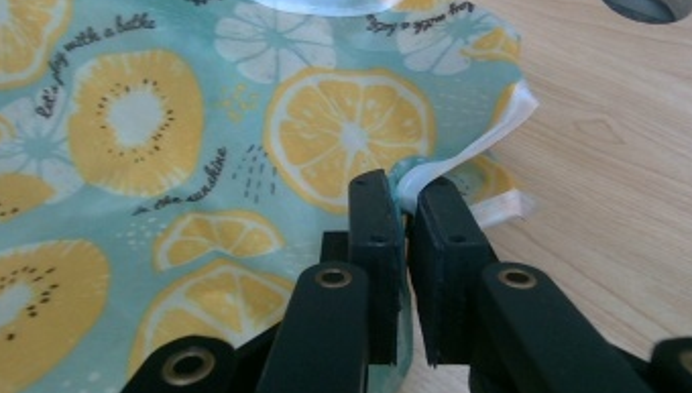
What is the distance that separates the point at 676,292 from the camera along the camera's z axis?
15.4 centimetres

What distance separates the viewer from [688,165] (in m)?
0.17

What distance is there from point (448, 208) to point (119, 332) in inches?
4.82

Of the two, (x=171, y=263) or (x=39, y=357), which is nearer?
(x=39, y=357)

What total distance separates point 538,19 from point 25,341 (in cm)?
25.2

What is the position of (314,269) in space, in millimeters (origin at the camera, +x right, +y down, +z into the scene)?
(-5, 12, 74)

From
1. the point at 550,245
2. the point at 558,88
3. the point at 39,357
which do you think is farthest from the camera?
the point at 558,88

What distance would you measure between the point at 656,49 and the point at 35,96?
0.948 ft

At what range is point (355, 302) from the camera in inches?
2.57

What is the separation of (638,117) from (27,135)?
0.27 m

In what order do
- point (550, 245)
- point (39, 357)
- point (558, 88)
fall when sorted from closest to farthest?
point (39, 357) < point (550, 245) < point (558, 88)

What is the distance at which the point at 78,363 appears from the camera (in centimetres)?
14.2

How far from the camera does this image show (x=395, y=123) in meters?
0.18

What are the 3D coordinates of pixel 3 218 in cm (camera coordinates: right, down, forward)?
(-13.6, 0.9, 17.9)

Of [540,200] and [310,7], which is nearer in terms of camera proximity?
[540,200]

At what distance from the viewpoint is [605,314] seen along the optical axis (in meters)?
0.15

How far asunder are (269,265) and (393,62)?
0.10 m

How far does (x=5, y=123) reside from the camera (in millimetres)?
196

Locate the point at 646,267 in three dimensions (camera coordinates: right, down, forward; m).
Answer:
(0.110, 0.026, 0.159)

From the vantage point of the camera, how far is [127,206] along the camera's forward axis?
0.18 meters

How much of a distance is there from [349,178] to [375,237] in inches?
3.74

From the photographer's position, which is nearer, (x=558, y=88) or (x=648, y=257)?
(x=648, y=257)

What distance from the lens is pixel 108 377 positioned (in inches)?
5.41
